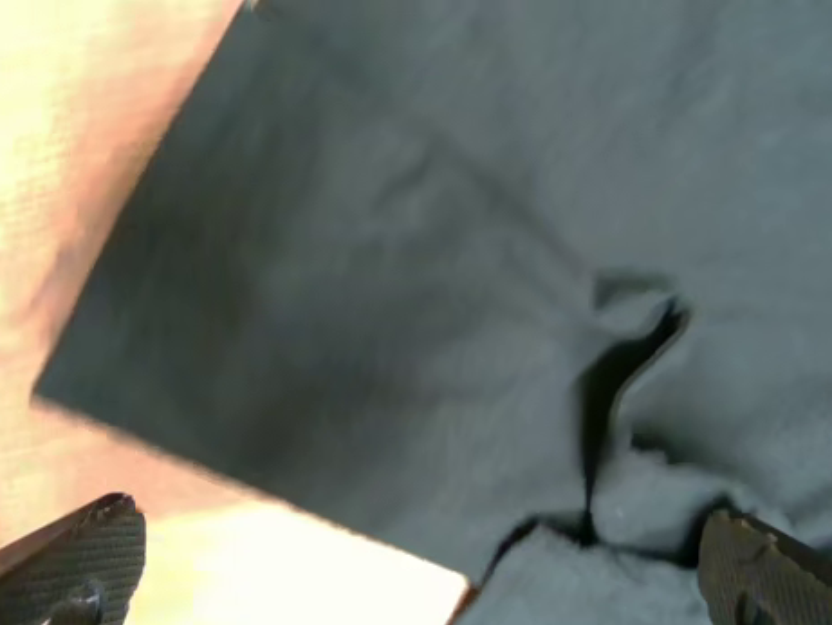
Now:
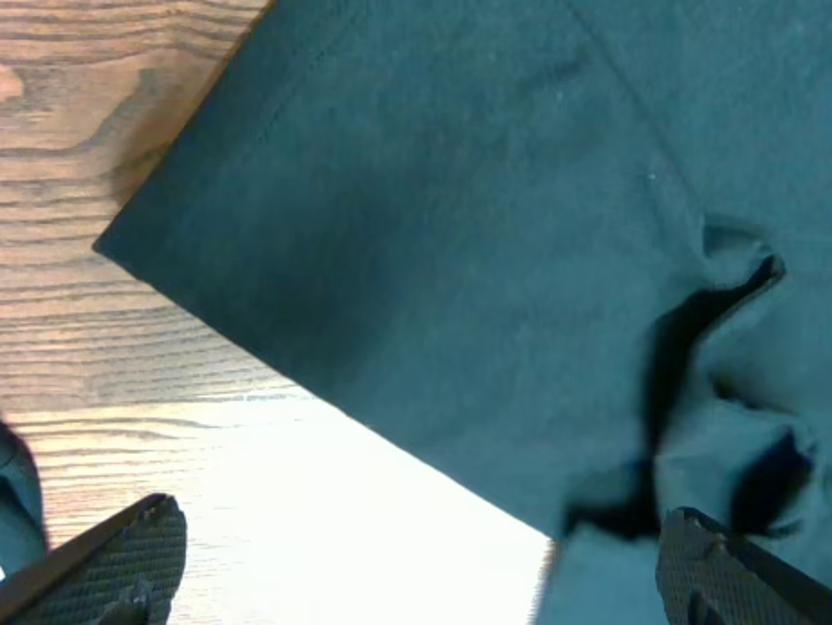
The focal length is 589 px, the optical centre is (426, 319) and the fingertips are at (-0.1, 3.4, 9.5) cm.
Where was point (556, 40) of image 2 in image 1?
[398, 153]
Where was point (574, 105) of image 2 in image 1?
[432, 202]
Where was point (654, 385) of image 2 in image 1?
[591, 439]
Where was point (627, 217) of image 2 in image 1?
[513, 289]
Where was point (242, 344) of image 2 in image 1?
[178, 453]
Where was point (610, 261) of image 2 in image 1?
[511, 331]
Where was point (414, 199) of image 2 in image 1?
[306, 309]
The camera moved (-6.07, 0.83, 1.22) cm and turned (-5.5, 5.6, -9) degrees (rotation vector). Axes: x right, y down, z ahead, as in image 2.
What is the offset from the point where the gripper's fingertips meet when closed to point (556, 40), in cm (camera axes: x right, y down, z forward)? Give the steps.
In image 1: (398, 153)
Lens distortion: small
Corrected for the turn = (398, 153) rotated by (5.5, -5.6, 9) degrees = (370, 82)
Parallax in x = 370 - 556 = -186 px
Pixels from centre = 370 - 426 = -56 px
Depth = (focal length * move right - pixels from centre * move ahead) / parallax = (589 * (-6.07) - (-56) * 1.22) / (-186) = (-3575.23 - (-68.32)) / (-186) = -3506.91 / (-186) = 18.9 cm
Right of the camera = (x - centre x) * depth / focal length = (556 - 426) * 18.9 / 589 = 4.2 cm
Down from the camera = (y - centre y) * depth / focal length = (40 - 319) * 18.9 / 589 = -9.0 cm
From the fingertips = (right, down, depth) - fingertips = (4.2, -9.0, 18.9) - (-0.1, 3.4, 9.5) = (4.3, -12.4, 9.4) cm
Would closing now pinch that exact spot? no
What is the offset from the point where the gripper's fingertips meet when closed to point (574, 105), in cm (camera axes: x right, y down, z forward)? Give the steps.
In image 1: (432, 202)
Lens distortion: small
Corrected for the turn = (432, 202) rotated by (5.5, -5.6, 9) degrees = (397, 140)
Parallax in x = 397 - 574 = -177 px
Pixels from centre = 397 - 426 = -29 px
Depth = (focal length * move right - pixels from centre * move ahead) / parallax = (589 * (-6.07) - (-29) * 1.22) / (-177) = (-3575.23 - (-35.38)) / (-177) = -3539.85 / (-177) = 20.0 cm
Right of the camera = (x - centre x) * depth / focal length = (574 - 426) * 20.0 / 589 = 5.0 cm
Down from the camera = (y - centre y) * depth / focal length = (105 - 319) * 20.0 / 589 = -7.3 cm
From the fingertips = (right, down, depth) - fingertips = (5.0, -7.3, 20.0) - (-0.1, 3.4, 9.5) = (5.1, -10.7, 10.5) cm
Would closing now pinch that exact spot? no
